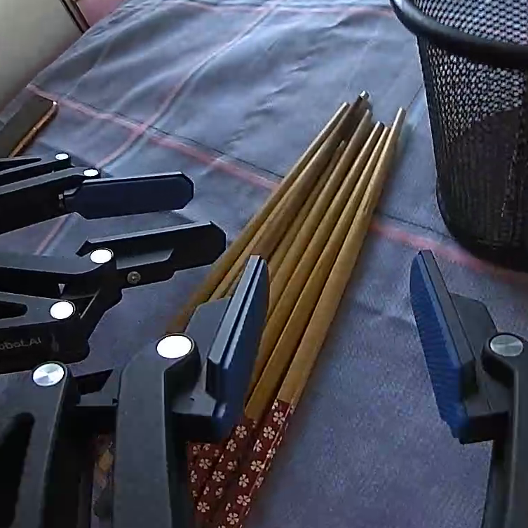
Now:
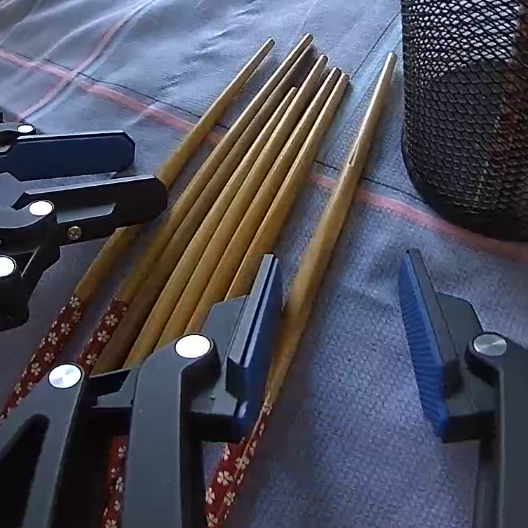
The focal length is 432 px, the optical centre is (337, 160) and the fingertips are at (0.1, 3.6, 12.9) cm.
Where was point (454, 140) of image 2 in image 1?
[474, 188]
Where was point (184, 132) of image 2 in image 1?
[248, 183]
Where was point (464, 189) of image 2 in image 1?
[484, 229]
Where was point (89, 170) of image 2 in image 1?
[151, 208]
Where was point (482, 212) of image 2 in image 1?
[500, 248]
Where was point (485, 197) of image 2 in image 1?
[502, 236]
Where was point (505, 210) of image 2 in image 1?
[520, 246]
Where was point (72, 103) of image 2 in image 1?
[144, 155]
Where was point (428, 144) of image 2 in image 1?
[453, 192]
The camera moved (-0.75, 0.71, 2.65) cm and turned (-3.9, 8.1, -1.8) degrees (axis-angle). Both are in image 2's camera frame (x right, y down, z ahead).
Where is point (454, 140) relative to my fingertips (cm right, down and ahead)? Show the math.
Same point in image 1: (474, 188)
Lens distortion: small
With the camera's turn undone = (474, 188) rotated by (3.9, -8.1, 1.8) degrees = (409, 161)
Shift in x = 409 − 454 = -45 px
Pixels from centre = 409 − 337 = 72 px
Depth = (focal length × move right − pixels from centre × move ahead) / shift = (432 × (-0.75) − 72 × 2.65) / (-45) = (-324 − 190.8) / (-45) = -514.8 / (-45) = 11.4 cm
Right of the camera = (x − centre x) × depth / focal length = (454 − 337) × 11.4 / 432 = 3.1 cm
Down from the camera = (y − centre y) × depth / focal length = (140 − 160) × 11.4 / 432 = -0.5 cm
From the fingertips = (right, down, depth) − fingertips = (3.1, -0.5, 11.4) − (0.1, 3.6, 12.9) = (3.0, -4.1, -1.5) cm
Between the fingers? no
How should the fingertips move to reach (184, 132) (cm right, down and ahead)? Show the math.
Same point in image 1: (248, 183)
Lens distortion: too large to triangulate
Depth by eye ≈ 17.7 cm
Right of the camera ≈ -6.6 cm
Down from the camera ≈ -1.2 cm
From the fingertips = (right, down, depth) − fingertips = (-6.6, -1.2, 17.7) − (0.1, 3.6, 12.9) = (-6.7, -4.8, 4.8) cm
Between the fingers? no
